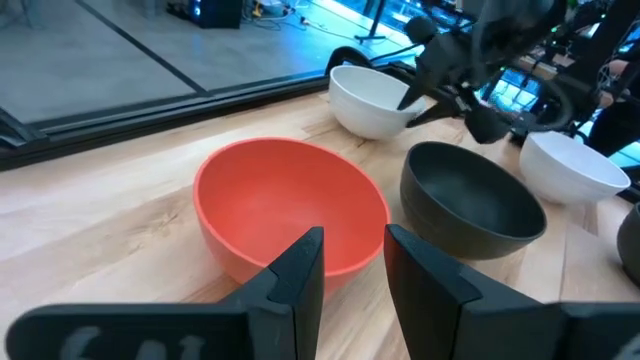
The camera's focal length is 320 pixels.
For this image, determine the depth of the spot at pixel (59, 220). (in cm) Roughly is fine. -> About 25cm.
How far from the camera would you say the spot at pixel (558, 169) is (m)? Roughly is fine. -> About 0.46m.
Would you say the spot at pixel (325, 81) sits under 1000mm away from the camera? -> Yep.
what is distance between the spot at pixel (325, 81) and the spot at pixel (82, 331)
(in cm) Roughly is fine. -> About 62cm.
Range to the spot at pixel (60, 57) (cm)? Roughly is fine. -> About 210cm.
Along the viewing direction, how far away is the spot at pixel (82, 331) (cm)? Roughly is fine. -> About 4cm.
